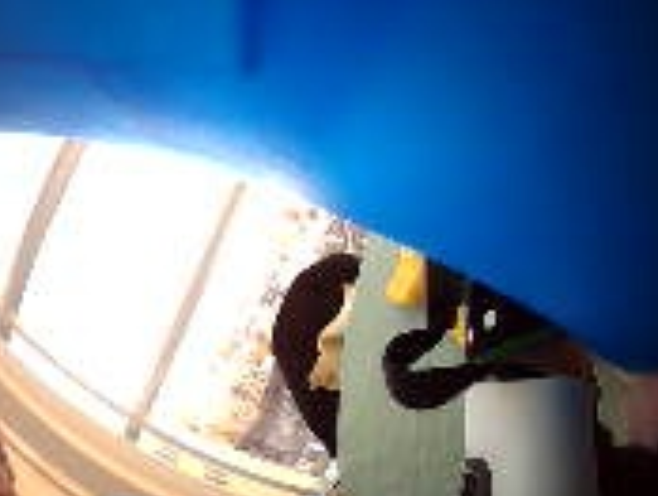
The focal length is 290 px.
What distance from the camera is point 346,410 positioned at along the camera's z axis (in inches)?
17.49

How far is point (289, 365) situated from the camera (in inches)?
34.65

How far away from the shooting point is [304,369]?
2.856ft

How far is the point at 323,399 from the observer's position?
30.83 inches

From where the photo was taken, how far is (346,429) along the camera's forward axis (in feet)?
1.342
